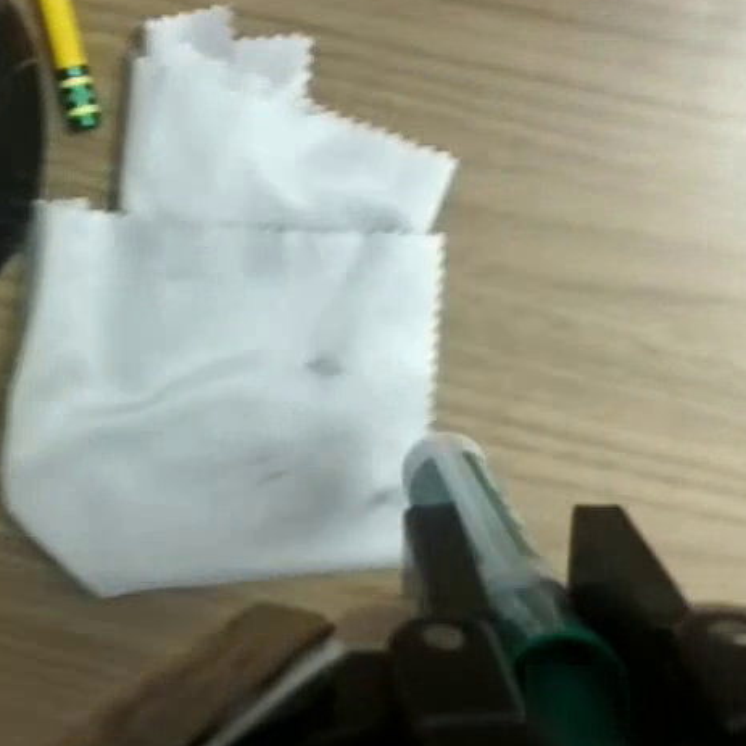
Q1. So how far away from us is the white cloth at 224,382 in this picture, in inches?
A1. The depth of the white cloth at 224,382 is 11.5 in.

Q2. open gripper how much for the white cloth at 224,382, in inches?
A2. A grasp on the white cloth at 224,382 requires a jaw opening of about 3.9 in.

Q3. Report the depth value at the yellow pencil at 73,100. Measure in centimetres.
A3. The range from the camera to the yellow pencil at 73,100 is 28.3 cm.

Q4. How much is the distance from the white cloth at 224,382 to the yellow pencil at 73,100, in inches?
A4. The white cloth at 224,382 and the yellow pencil at 73,100 are 3.0 in apart.

